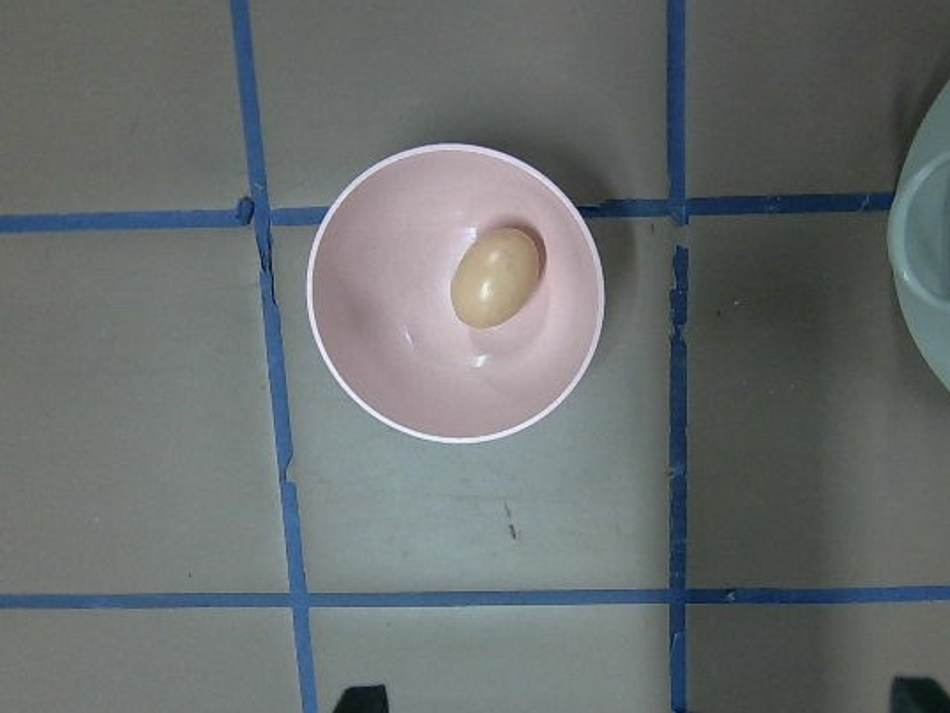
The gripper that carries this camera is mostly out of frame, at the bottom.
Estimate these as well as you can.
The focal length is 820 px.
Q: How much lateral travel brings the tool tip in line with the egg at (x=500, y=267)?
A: left 4.9 cm
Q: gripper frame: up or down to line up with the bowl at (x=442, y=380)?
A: up
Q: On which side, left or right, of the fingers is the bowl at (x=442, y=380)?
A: left
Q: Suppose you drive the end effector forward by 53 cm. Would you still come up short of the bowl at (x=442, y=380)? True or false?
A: false
